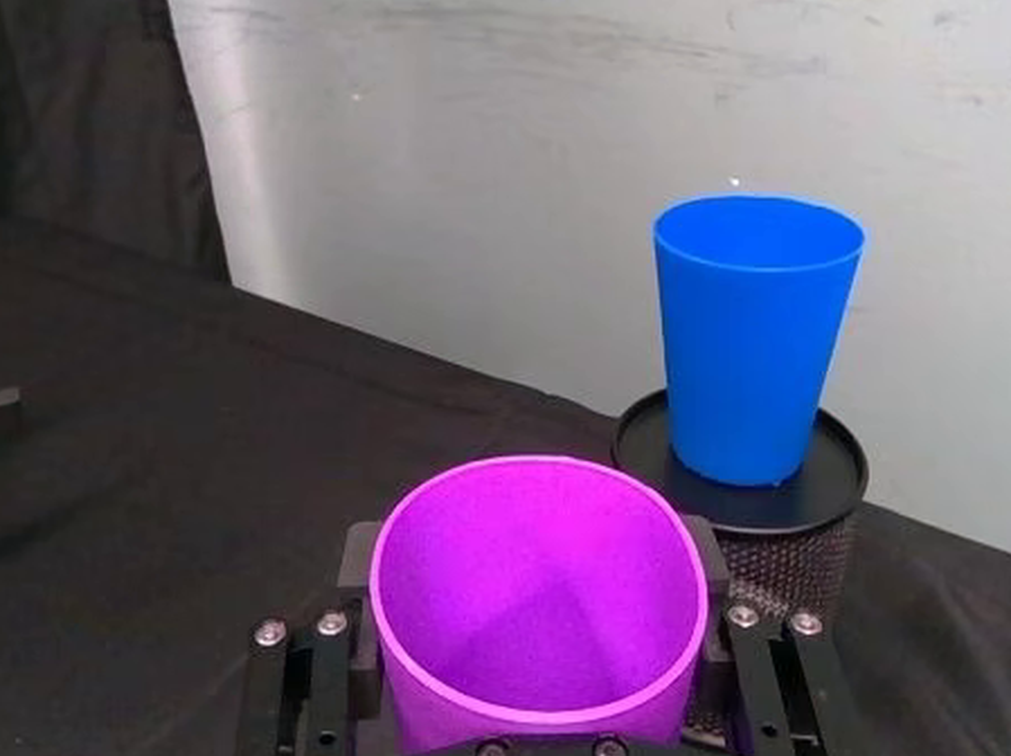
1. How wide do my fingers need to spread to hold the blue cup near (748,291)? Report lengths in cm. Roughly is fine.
5 cm
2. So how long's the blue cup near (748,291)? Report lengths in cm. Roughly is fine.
9 cm
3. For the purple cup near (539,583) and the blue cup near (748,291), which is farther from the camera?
the blue cup
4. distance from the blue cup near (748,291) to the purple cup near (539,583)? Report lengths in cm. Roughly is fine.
12 cm
